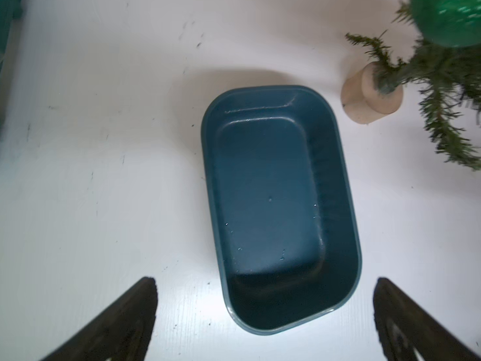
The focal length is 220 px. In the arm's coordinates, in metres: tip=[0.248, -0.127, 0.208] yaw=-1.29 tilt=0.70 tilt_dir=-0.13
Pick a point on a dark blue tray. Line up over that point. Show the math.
Dark blue tray: at (278, 184)
Spot straight below the gripper: (222, 241)
Gap right in the picture ≈ 0.082 m
Gap up in the picture ≈ 0.061 m
Picture right, in the arm's axes = (cos(yaw), sin(yaw)) = (cos(-1.29), sin(-1.29)) = (0.277, -0.961)
Picture up, in the arm's axes = (-sin(yaw), cos(yaw)) = (0.961, 0.277)
Move = gap right × picture right + gap up × picture up = 0.082 × (0.277, -0.961) + 0.061 × (0.961, 0.277) = (0.081, -0.062) m
New position = tip + move = (0.248, -0.127) + (0.081, -0.062) = (0.329, -0.189) m
Length of the move = √(0.081² + (-0.062)²) = 0.102 m
Already lined up (within 0.02 m)? 0.102 ≥ 0.02, so no
